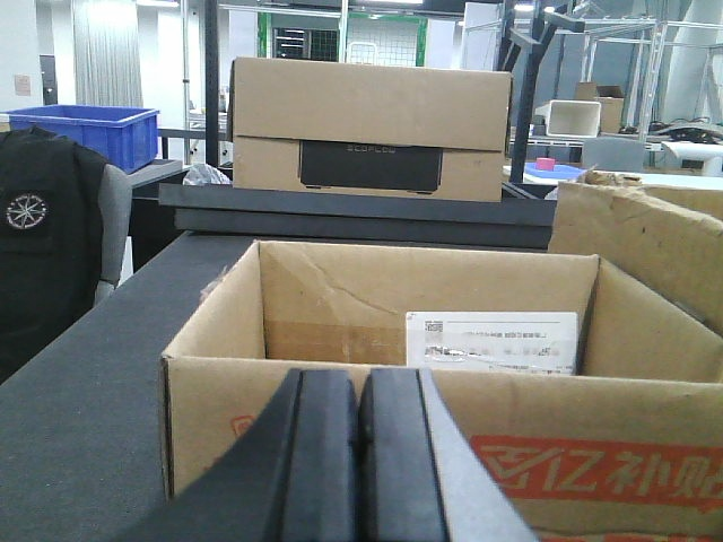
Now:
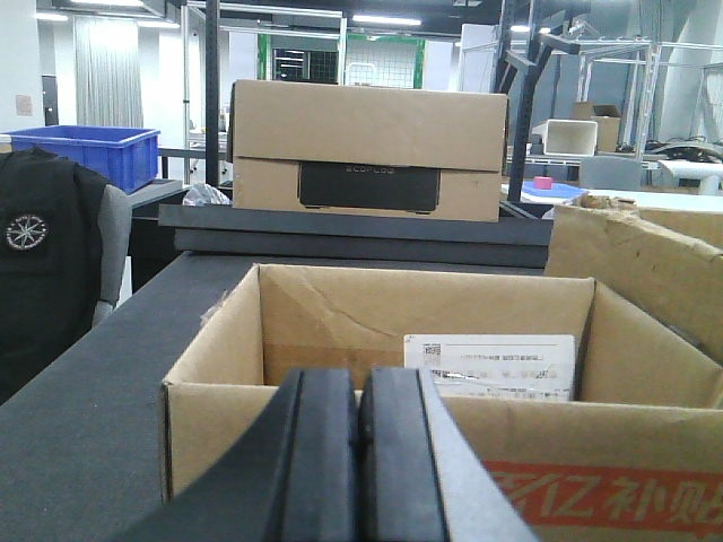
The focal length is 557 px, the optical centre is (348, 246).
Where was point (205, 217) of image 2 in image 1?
[205, 197]
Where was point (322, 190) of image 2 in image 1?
[323, 170]
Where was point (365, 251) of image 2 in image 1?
[366, 231]
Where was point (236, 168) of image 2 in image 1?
[236, 148]
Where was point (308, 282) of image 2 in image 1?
[309, 259]
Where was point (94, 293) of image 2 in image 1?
[95, 272]
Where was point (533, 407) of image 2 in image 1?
[537, 381]
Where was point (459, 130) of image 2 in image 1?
[461, 109]
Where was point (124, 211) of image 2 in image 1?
[124, 191]
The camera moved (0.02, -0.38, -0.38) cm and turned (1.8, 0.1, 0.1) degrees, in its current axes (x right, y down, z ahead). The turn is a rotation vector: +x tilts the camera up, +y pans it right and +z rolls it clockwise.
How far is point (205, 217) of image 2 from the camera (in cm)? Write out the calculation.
In image 1: (205, 197)
Lens distortion: small
With the camera's turn undone = (205, 197) rotated by (-1.8, -0.1, -0.1) degrees = (204, 215)
Parallax in y = 215 - 217 = -2 px, too small to triangulate
Estimated depth ≈ 92.7 cm
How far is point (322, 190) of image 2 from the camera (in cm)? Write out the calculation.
In image 1: (323, 170)
Lens distortion: small
With the camera's turn undone = (323, 170) rotated by (-1.8, -0.1, -0.1) degrees = (322, 188)
Parallax in y = 188 - 190 = -2 px, too small to triangulate
Estimated depth ≈ 98.9 cm
